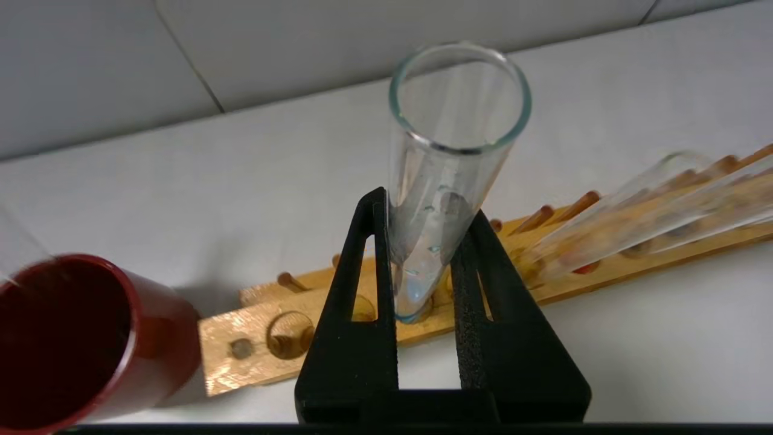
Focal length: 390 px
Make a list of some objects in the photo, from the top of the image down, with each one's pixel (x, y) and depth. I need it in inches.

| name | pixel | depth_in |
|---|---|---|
| red cup | [83, 338] | 9.1 |
| wooden test tube rack | [265, 341] | 7.2 |

